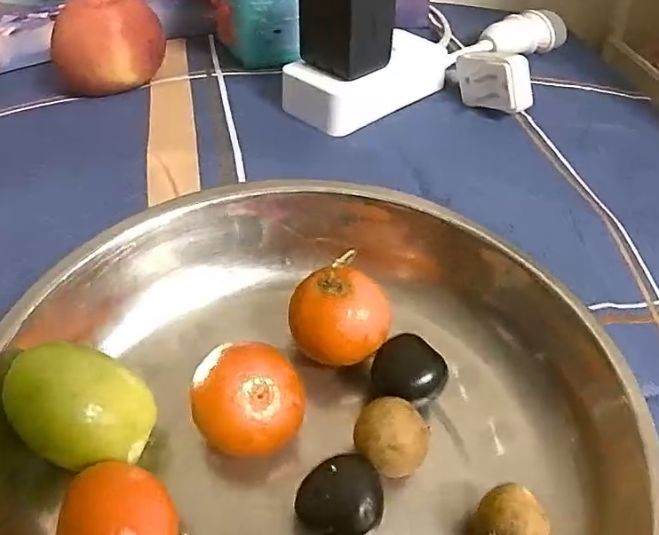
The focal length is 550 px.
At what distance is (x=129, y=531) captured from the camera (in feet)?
0.392

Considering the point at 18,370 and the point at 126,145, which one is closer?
the point at 18,370

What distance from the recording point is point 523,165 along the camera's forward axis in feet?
1.001

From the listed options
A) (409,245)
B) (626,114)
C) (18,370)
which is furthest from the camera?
(626,114)

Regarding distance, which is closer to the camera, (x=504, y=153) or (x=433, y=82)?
(x=504, y=153)

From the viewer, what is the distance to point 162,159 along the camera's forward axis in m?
0.268

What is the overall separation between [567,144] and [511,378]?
0.207 meters

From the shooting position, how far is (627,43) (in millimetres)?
516

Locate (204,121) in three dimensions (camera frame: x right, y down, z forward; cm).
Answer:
(-6.8, -8.6, 30.1)

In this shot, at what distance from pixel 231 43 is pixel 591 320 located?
0.296m

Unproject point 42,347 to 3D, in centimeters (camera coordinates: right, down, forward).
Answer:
(-8.9, 2.2, 15.2)

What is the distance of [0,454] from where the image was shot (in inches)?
5.56

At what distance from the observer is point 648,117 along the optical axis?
402 mm

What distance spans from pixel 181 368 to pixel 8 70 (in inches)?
13.49

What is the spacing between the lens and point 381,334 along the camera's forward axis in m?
0.184

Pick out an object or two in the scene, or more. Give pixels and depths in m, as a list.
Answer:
- shiny silver metal bowl [615, 407]: 0.167 m

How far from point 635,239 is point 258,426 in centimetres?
23.9

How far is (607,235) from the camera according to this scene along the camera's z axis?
0.889 feet
